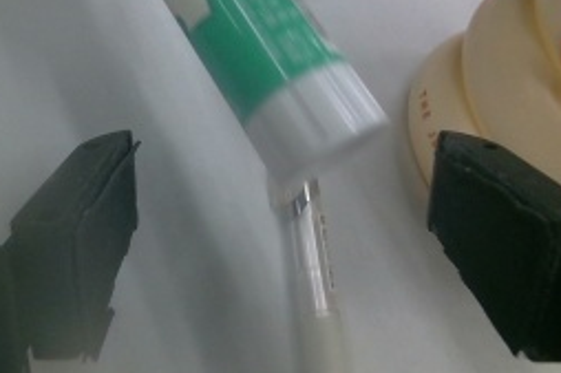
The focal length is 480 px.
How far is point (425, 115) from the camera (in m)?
0.170
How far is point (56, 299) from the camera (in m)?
0.066
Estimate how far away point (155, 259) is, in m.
0.141
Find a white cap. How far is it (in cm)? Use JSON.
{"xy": [316, 118], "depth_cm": 8.4}
